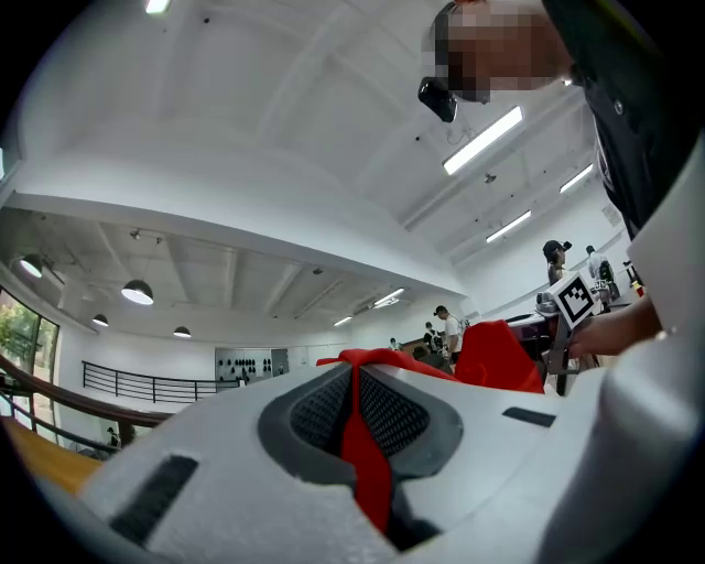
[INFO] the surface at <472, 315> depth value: 436 cm.
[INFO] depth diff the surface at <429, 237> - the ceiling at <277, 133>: 226 cm.
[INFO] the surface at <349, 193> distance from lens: 258 cm.
